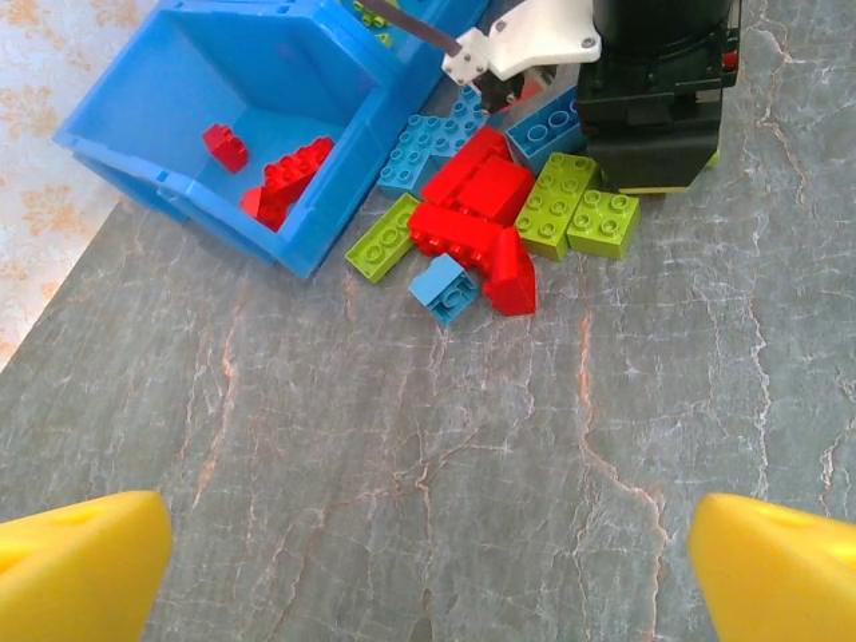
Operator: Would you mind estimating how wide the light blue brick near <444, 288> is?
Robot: 3.1 centimetres.
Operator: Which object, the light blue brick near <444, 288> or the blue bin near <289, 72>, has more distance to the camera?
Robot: The blue bin.
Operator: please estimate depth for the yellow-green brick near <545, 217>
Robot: 31.6 centimetres.
